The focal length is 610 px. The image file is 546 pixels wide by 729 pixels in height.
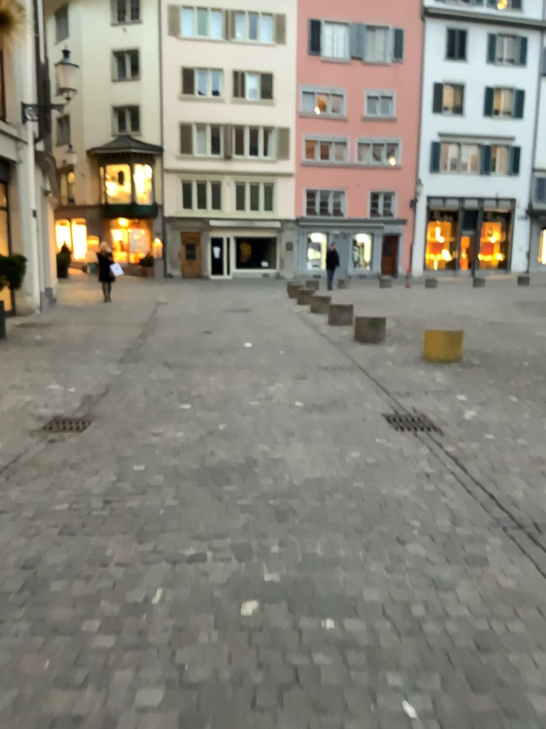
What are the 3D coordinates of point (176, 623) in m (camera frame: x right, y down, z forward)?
(-0.35, 0.99, 2.26)

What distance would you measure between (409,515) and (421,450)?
1262 millimetres

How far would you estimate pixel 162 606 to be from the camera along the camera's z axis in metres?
2.37

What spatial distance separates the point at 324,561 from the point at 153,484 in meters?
1.32

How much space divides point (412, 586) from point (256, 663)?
843 mm

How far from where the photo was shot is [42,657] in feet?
6.82

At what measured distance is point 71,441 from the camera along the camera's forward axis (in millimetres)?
4555

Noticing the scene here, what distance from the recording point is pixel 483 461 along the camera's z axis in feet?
14.1

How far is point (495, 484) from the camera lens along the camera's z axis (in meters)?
3.85

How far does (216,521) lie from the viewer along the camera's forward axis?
317cm

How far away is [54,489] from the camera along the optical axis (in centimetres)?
360

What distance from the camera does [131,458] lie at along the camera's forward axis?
163 inches

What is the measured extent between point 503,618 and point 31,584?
1911mm

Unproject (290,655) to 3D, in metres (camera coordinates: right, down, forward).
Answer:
(0.06, 1.02, 2.10)

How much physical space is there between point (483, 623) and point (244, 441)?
2474 mm

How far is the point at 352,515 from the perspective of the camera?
10.8 ft

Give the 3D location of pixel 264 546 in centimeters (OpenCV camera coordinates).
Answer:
(-3, 90, 289)
